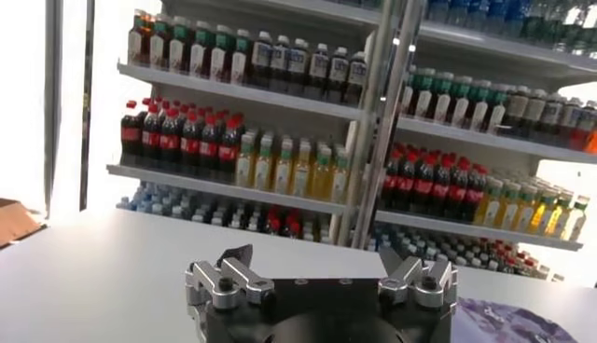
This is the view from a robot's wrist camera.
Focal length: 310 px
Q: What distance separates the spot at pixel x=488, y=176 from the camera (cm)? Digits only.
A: 125.7
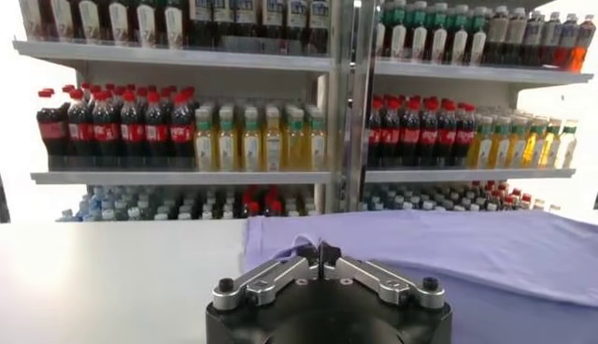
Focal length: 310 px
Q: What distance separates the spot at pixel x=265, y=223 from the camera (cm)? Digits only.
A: 44.7
